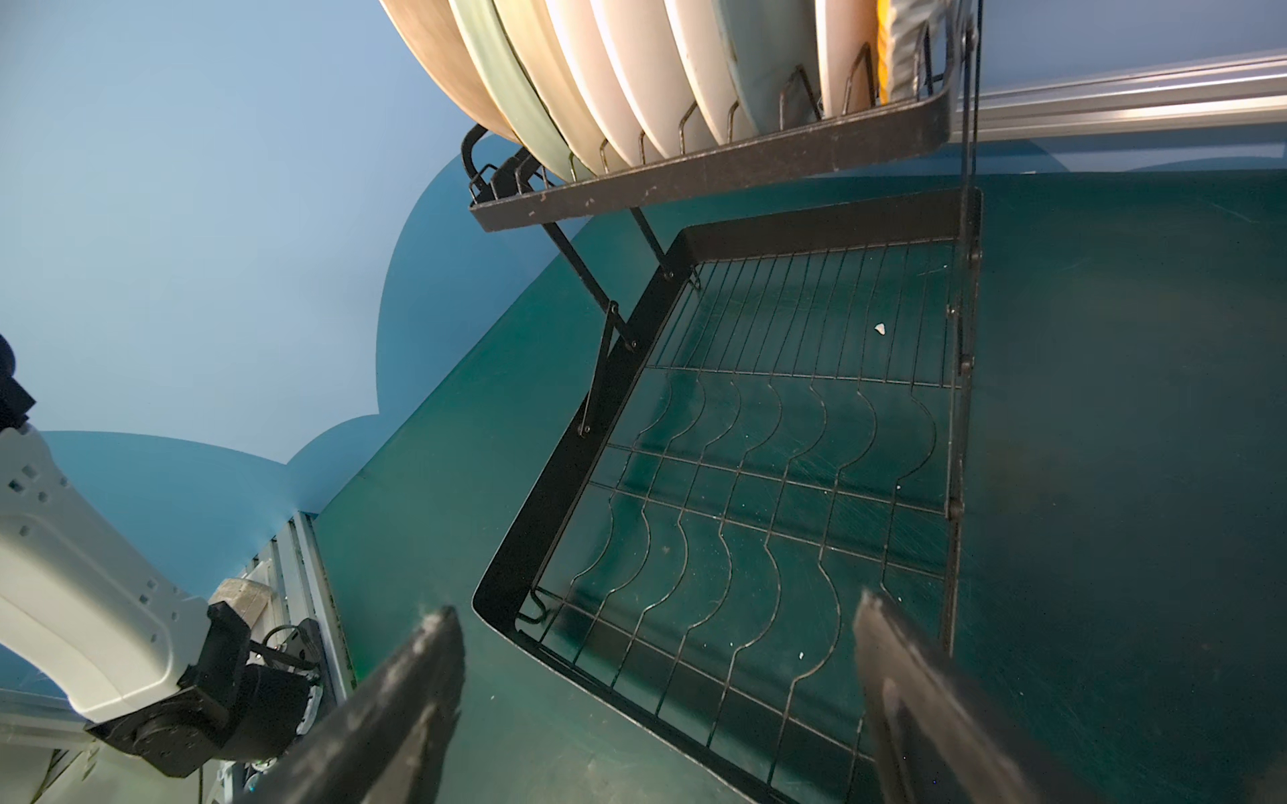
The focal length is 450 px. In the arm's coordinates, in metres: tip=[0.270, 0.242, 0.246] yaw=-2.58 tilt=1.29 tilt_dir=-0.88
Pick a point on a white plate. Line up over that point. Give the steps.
White plate: pixel (637, 35)
Spot straight below the gripper: (826, 769)
Offset right in the picture ≈ 0.028 m (as if seen from straight overhead; perspective puts the point's pixel left of the landing spot)
Offset up in the picture ≈ 0.170 m
Picture right, in the arm's axes = (cos(yaw), sin(yaw)) = (cos(-2.58), sin(-2.58)) = (-0.846, -0.533)
Picture up, in the arm's axes = (-sin(yaw), cos(yaw)) = (0.533, -0.846)
Move = offset right × picture right + offset up × picture up = 0.028 × (-0.846, -0.533) + 0.170 × (0.533, -0.846) = (0.067, -0.159) m
Target = tip + move = (0.270, 0.242) + (0.067, -0.159) = (0.337, 0.083) m
Length of the move = √(0.067² + (-0.159)²) = 0.173 m
Already lined up (within 0.02 m)? 0.173 ≥ 0.02, so no
